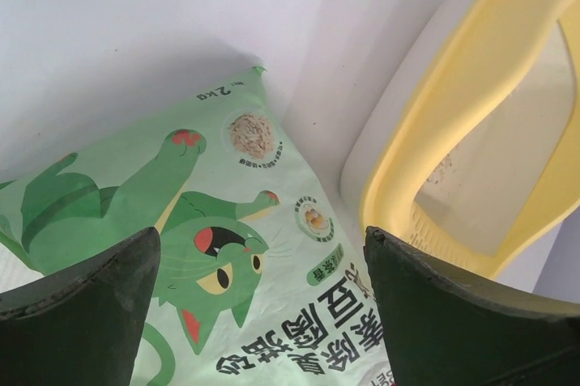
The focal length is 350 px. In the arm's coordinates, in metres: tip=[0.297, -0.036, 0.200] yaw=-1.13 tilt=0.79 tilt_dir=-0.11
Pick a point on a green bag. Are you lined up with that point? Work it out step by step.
Green bag: pixel (266, 320)
Spot straight below the gripper: (192, 189)
Gap right in the image: about 0.034 m
Gap up in the image: about -0.086 m
Image right, in the arm's axes = (cos(yaw), sin(yaw)) = (cos(-1.13), sin(-1.13)) = (0.427, -0.904)
Image up, in the arm's axes = (-sin(yaw), cos(yaw)) = (0.904, 0.427)
Move = gap right * image right + gap up * image up = 0.034 * (0.427, -0.904) + (-0.086) * (0.904, 0.427) = (-0.063, -0.067) m
Goal = tip + move = (0.297, -0.036) + (-0.063, -0.067) = (0.234, -0.103) m
Length of the move = sqrt((-0.063)^2 + (-0.067)^2) = 0.092 m
Lined up (within 0.02 m)? 0.092 >= 0.02, so no
